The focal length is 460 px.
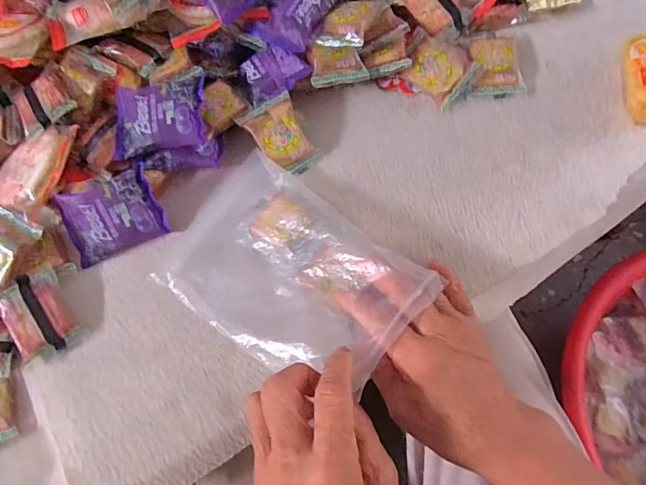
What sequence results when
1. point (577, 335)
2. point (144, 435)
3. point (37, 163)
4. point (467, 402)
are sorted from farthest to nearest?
point (577, 335)
point (37, 163)
point (144, 435)
point (467, 402)

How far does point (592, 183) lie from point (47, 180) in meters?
0.442

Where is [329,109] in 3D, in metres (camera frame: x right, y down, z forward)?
(0.006, -0.124, 0.427)

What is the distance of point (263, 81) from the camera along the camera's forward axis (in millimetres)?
402

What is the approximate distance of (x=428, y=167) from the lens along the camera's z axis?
39.5cm

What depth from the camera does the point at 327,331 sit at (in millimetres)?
317

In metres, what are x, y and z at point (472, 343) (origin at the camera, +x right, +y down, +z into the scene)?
(0.095, 0.064, 0.295)

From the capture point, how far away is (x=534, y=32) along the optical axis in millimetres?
439

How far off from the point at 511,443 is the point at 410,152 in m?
0.239

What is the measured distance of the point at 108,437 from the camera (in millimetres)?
326

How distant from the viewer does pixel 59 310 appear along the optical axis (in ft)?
1.174

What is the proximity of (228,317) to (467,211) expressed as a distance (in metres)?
0.208

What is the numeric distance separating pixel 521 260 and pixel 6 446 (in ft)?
1.365

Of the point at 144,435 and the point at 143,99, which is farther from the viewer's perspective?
the point at 143,99

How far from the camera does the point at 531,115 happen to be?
40.6 cm

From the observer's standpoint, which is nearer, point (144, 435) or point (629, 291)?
point (144, 435)

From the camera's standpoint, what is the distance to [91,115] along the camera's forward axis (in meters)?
0.401

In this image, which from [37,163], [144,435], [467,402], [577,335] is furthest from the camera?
[577,335]

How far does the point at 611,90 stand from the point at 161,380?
0.448 m

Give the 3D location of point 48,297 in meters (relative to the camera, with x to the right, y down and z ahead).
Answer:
(-0.217, 0.044, 0.358)

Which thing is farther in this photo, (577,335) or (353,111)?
(577,335)

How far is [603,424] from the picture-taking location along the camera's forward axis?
62.9 cm

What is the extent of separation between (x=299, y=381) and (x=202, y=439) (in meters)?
0.100
